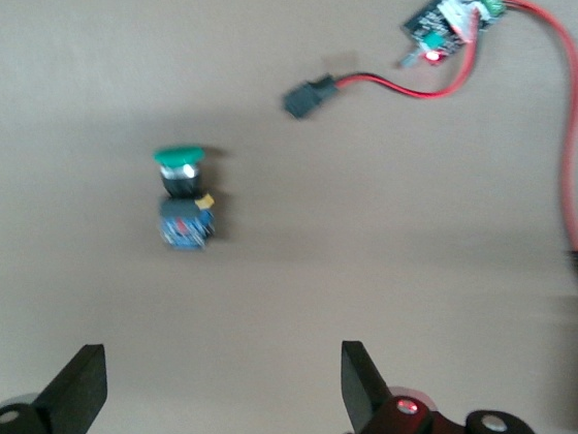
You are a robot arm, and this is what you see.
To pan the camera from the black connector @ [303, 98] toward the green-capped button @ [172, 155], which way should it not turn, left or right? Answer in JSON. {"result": "right"}
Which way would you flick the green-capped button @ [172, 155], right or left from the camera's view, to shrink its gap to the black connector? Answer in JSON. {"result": "right"}
